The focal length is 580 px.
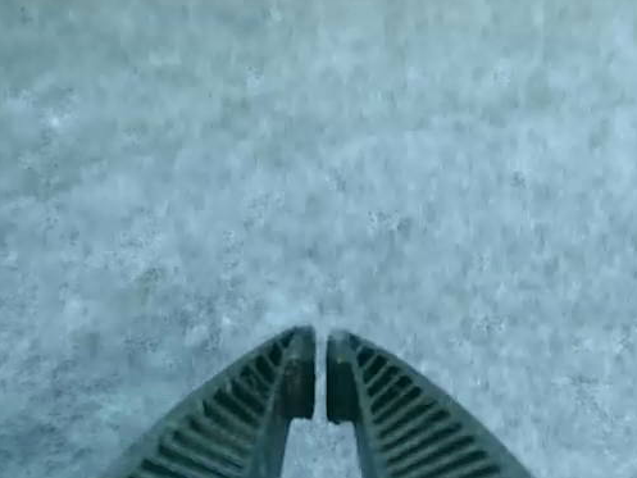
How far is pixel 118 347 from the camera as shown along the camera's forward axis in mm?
161

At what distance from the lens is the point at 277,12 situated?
21.2 centimetres

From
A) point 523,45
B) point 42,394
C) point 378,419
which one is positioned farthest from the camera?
point 523,45

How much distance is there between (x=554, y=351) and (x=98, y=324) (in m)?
0.127

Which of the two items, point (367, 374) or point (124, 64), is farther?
point (124, 64)

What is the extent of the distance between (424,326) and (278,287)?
0.142 feet

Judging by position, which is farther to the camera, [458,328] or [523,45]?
[523,45]

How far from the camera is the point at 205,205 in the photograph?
178 millimetres

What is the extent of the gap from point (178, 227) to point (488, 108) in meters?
0.110

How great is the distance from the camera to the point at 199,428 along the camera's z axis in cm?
9.6

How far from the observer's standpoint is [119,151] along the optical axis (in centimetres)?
18.6

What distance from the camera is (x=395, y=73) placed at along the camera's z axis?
0.660ft

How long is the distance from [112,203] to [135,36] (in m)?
0.066

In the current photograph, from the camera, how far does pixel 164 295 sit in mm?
167

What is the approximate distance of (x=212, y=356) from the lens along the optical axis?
16.0 cm

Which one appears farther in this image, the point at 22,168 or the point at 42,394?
the point at 22,168

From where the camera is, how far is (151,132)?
0.190 m

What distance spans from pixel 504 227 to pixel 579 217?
25 mm

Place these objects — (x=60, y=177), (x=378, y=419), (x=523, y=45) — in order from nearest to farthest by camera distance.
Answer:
(x=378, y=419) → (x=60, y=177) → (x=523, y=45)

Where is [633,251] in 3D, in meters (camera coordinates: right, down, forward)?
(0.097, 0.004, 0.172)

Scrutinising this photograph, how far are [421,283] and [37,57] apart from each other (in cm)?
14.9

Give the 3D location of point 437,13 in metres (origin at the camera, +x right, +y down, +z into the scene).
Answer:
(0.045, -0.084, 0.213)

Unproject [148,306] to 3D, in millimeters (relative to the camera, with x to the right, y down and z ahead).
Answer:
(-47, 19, 166)
